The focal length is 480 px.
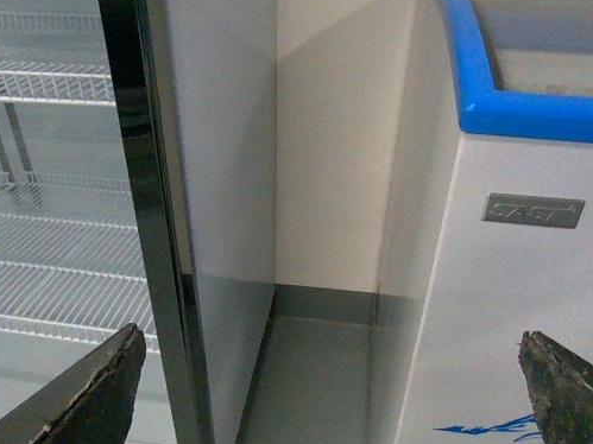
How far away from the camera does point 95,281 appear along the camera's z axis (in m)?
0.703

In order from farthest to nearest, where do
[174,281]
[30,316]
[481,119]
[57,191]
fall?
1. [57,191]
2. [30,316]
3. [174,281]
4. [481,119]

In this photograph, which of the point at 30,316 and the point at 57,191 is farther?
the point at 57,191

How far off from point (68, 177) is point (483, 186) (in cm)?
71.9

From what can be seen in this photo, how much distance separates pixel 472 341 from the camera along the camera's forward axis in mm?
421

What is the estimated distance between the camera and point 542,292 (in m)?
0.386

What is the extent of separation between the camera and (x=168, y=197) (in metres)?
0.407

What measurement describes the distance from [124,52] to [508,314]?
1.204 ft

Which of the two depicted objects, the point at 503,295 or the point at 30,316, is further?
the point at 30,316

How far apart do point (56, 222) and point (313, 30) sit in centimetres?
55.4

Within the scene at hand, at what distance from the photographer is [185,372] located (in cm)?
51.3

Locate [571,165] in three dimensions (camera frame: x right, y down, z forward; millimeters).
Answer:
(191, -39, 332)

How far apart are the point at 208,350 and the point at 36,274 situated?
0.357 metres

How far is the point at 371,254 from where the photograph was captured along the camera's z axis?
0.953 meters

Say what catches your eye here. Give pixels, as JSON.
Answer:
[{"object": "tall grey upright cabinet", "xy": [213, 132]}]

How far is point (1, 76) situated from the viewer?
0.476 metres

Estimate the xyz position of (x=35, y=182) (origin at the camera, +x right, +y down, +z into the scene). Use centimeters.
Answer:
(-46.7, -7.1, 84.1)

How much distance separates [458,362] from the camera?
436 millimetres
